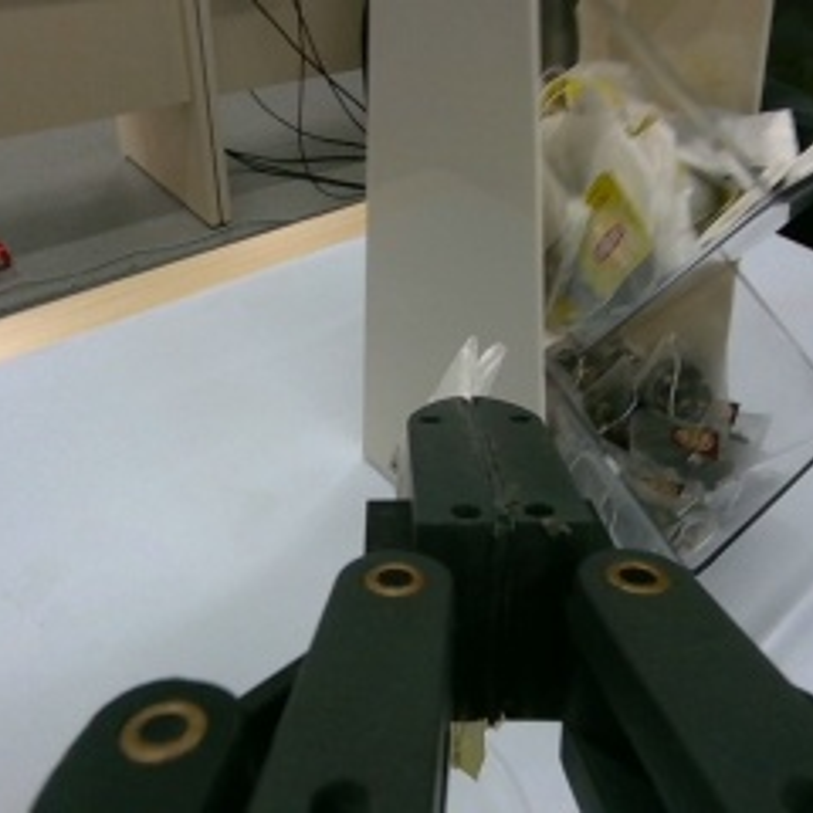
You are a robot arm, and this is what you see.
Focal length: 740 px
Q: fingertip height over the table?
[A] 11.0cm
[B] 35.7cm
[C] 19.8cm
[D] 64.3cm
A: C
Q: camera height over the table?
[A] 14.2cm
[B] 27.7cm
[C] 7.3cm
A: B
